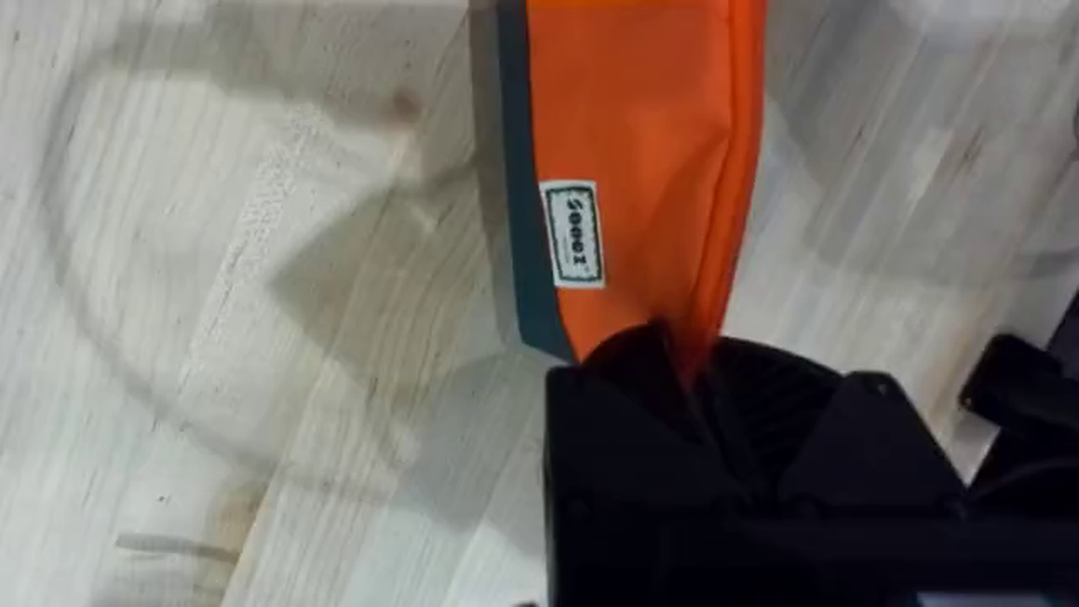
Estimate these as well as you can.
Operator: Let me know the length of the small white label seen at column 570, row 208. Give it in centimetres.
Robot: 3.6
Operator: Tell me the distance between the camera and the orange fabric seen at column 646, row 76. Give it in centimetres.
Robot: 16.8
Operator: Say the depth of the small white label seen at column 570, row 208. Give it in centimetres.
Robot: 20.4
